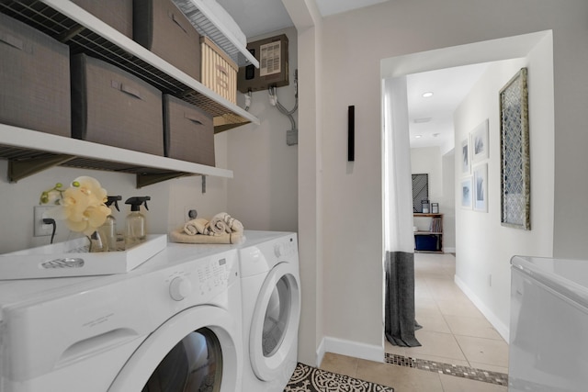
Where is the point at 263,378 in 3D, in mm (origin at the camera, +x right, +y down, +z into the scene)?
(-142, 844, 1186)

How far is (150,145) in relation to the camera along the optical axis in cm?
102

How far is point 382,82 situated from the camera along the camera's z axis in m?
1.97

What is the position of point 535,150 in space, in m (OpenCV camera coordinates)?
(1.57, -0.30, 1.67)

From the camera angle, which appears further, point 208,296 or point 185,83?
point 185,83

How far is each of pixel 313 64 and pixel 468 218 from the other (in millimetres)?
2710

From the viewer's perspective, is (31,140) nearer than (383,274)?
Yes

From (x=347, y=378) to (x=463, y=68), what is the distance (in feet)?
9.79

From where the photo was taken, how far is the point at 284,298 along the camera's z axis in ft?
5.21

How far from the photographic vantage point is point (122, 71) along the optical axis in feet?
2.97

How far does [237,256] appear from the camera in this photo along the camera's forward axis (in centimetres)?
108

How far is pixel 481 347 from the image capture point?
1955mm

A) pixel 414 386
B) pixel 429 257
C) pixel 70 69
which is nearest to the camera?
pixel 70 69

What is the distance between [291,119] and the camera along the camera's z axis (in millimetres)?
1955

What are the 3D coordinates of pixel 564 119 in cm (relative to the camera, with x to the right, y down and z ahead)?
(150, -42, 142)

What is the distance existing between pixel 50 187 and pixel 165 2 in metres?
0.88

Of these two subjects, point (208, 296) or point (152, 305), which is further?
point (208, 296)

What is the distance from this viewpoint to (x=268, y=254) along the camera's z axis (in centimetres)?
129

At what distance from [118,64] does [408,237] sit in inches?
82.9

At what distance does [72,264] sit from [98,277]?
0.09 m

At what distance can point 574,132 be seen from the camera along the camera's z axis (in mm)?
1412

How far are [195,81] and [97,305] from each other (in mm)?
1007

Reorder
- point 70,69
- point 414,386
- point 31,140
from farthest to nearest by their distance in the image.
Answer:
point 414,386, point 70,69, point 31,140
